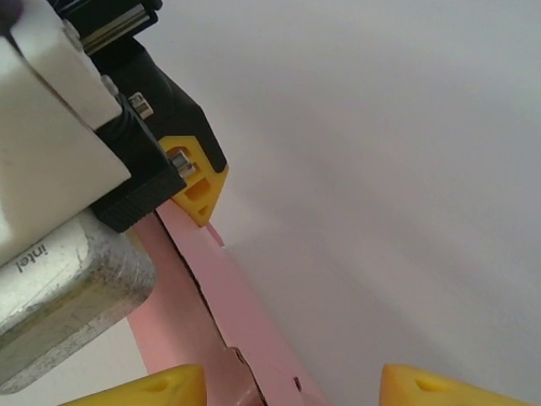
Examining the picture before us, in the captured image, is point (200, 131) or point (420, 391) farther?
point (200, 131)

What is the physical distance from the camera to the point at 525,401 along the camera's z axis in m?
0.196

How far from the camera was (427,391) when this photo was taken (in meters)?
0.075

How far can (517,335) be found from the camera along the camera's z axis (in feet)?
0.714

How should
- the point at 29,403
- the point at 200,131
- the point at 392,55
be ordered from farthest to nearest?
the point at 392,55, the point at 29,403, the point at 200,131

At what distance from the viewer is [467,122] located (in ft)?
1.096

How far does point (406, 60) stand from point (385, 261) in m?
0.231

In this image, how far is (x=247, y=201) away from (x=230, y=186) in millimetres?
24

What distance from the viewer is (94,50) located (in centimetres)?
12.9

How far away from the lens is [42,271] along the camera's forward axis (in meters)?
0.078

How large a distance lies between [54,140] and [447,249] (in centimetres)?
24.3

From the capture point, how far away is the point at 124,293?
0.306ft

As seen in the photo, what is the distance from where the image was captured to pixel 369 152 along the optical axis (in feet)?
1.094

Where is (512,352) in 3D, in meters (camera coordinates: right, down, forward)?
(0.129, 0.080, 0.212)

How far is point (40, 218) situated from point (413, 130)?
314 mm

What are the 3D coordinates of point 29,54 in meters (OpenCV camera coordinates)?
(-0.039, -0.024, 0.070)

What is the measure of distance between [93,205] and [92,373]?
206 mm

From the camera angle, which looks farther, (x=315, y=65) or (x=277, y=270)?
(x=315, y=65)

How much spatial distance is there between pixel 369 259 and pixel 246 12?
0.400 m

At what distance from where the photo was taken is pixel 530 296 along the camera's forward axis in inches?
9.07

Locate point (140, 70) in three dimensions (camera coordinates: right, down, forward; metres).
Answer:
(-0.040, -0.040, 0.132)

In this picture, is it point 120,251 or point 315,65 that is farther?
point 315,65

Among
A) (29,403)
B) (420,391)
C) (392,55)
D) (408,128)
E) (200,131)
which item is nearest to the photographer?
(420,391)
